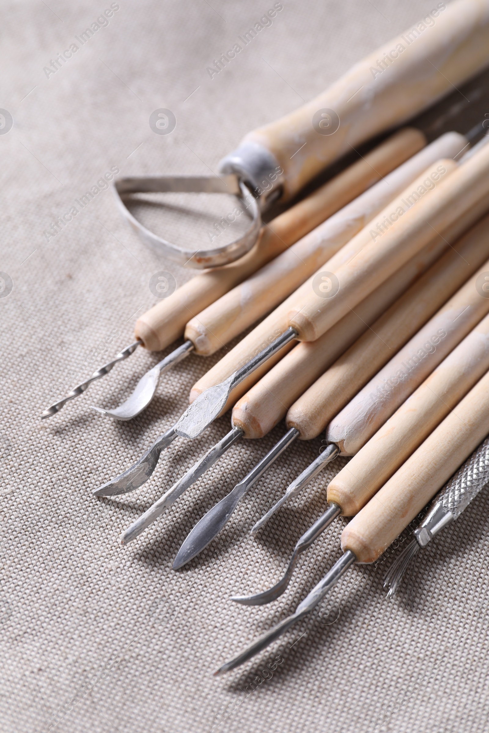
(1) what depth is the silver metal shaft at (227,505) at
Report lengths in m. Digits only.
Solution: 0.196
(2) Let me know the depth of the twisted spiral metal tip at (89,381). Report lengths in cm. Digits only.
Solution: 21.8
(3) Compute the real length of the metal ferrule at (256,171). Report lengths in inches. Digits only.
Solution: 0.7
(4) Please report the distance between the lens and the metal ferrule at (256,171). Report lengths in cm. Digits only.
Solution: 23.7
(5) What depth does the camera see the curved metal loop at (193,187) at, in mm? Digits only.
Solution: 250
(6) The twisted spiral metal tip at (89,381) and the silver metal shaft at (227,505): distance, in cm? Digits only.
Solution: 4.8
